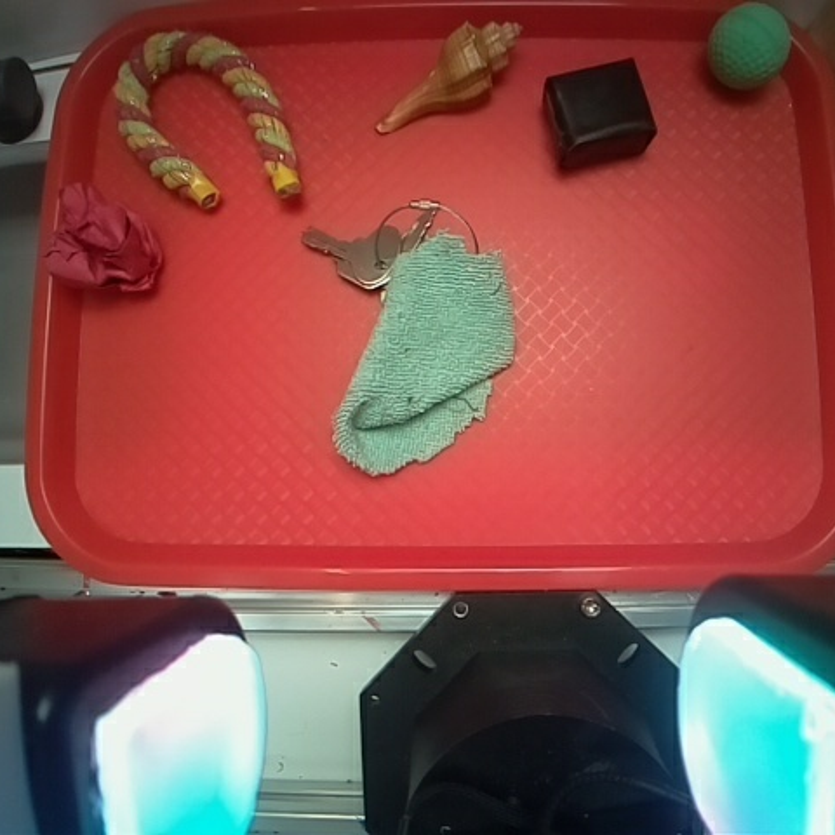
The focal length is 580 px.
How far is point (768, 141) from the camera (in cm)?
30.7
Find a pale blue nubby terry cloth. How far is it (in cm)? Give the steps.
Location: (430, 357)
Endpoints: (392, 474), (474, 254)
Apparent size = √((474 - 392)² + (474 - 254)²) = 235 px
Actual size ≈ 12.2 cm
Distance from the camera = focal length × actual size / apparent size = 580 × 12.2 / 235 = 30.1 cm
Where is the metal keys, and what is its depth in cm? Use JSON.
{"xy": [367, 247], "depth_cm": 30.4}
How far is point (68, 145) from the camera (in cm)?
30.2
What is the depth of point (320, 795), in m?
0.294
